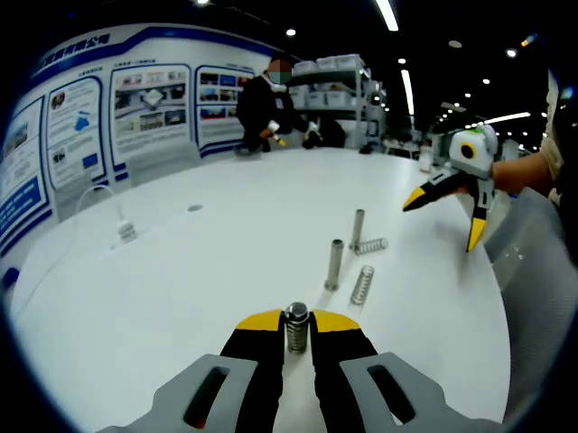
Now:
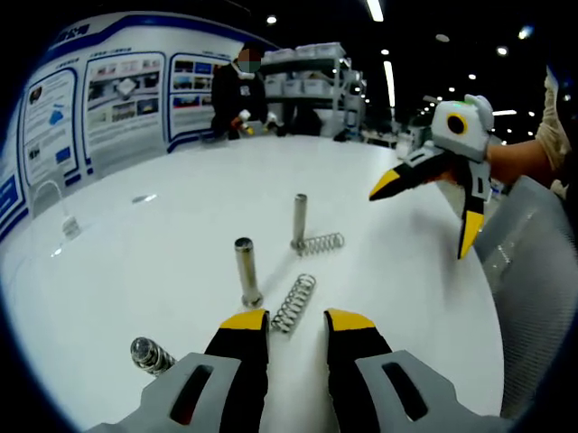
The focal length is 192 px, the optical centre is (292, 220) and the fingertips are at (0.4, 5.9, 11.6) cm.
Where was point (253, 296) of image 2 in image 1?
[335, 281]
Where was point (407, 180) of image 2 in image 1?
[431, 195]
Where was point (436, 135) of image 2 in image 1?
[452, 159]
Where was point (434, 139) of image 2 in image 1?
[451, 161]
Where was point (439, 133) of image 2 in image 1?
[454, 157]
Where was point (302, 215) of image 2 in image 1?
[360, 225]
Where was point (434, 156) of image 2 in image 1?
[451, 176]
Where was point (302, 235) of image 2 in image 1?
[358, 240]
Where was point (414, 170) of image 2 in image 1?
[435, 187]
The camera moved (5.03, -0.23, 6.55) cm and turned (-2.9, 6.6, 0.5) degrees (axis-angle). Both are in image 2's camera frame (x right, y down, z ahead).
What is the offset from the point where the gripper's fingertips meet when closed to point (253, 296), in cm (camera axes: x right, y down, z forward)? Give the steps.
Match in image 1: (335, 281)
Lens distortion: too large to triangulate
Depth by eye ≈ 13.0 cm
Right of the camera ≈ -2.8 cm
Down from the camera ≈ 5.5 cm
From the fingertips = (right, down, depth) - fingertips = (-2.8, 5.5, 13.0) - (0.4, 5.9, 11.6) = (-3.2, -0.4, 1.4) cm
Between the fingers? maybe
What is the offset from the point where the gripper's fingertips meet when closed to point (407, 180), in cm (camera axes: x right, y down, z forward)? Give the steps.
Match in image 1: (431, 195)
Lens distortion: too large to triangulate
Depth by eye ≈ 19.5 cm
Right of the camera ≈ 13.7 cm
Down from the camera ≈ -4.8 cm
From the fingertips = (right, down, depth) - fingertips = (13.7, -4.8, 19.5) - (0.4, 5.9, 11.6) = (13.3, -10.7, 7.9) cm
Between the fingers? no
